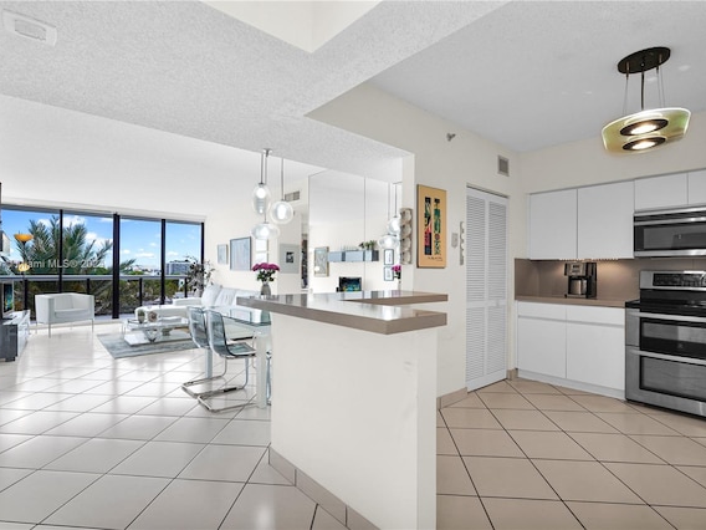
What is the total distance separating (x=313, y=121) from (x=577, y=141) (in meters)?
3.07

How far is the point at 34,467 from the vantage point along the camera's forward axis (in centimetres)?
229

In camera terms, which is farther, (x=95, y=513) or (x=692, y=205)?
(x=692, y=205)

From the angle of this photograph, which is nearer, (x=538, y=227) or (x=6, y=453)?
(x=6, y=453)

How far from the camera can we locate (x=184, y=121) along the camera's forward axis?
2650mm

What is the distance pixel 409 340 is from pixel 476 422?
6.46 ft

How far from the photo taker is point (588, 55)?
2419mm

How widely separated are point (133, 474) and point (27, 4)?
8.07 feet

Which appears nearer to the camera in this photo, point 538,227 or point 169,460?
point 169,460

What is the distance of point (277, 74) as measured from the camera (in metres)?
2.03

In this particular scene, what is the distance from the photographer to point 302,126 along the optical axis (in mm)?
2756

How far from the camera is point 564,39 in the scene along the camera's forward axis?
2242 mm

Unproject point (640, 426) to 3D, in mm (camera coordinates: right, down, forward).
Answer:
(2348, 1316, 3089)

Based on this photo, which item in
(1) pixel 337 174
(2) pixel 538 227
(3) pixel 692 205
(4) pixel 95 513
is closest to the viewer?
(4) pixel 95 513

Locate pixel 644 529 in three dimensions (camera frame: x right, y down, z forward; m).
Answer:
(1.43, 1.30, 1.86)

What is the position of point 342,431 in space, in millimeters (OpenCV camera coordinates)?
(-58, 864, 1924)

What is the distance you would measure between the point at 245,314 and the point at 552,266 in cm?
377

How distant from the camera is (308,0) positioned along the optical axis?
178 cm

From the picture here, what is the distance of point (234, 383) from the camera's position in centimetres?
405

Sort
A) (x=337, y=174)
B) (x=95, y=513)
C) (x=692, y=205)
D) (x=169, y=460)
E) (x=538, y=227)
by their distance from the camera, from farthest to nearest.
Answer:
(x=337, y=174) → (x=538, y=227) → (x=692, y=205) → (x=169, y=460) → (x=95, y=513)

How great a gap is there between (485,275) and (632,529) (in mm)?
2453

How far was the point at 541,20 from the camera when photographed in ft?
6.78

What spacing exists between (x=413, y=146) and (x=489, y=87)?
2.34 feet
